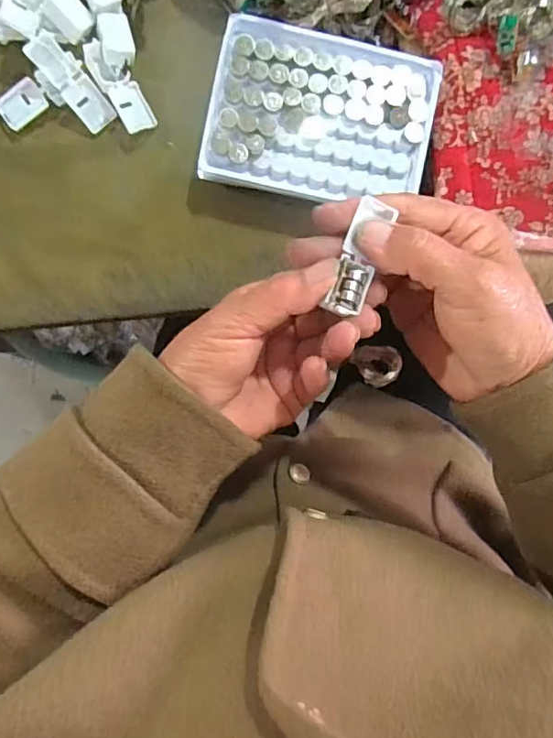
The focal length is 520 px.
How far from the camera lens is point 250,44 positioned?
0.305 metres

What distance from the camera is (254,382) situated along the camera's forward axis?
28.4 centimetres

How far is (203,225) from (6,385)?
826 millimetres

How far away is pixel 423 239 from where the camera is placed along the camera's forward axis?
23.1 cm

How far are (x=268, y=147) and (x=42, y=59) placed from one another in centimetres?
13.6

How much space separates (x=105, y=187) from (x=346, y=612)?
0.892 ft

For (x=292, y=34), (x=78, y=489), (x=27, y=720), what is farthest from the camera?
(x=292, y=34)

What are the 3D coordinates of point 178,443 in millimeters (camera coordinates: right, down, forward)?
(-47, 36, 251)

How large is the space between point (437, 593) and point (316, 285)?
0.508 feet

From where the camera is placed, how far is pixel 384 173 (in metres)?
0.315

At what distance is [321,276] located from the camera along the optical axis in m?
0.242

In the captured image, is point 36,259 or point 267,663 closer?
point 267,663

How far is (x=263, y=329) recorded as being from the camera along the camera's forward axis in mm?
247

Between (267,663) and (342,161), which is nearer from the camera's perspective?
(267,663)

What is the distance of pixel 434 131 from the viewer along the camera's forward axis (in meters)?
0.314

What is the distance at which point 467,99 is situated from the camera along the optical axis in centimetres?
31.2

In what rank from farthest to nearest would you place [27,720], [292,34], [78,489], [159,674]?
[292,34]
[78,489]
[159,674]
[27,720]

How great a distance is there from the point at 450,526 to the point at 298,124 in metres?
0.285

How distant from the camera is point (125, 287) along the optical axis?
13.03 inches

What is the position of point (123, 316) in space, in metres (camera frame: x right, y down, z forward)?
(-0.097, -0.033, 0.335)

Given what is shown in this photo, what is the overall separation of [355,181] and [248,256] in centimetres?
7.9

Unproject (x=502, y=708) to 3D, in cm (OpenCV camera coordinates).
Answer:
(8.2, 12.3, 18.5)
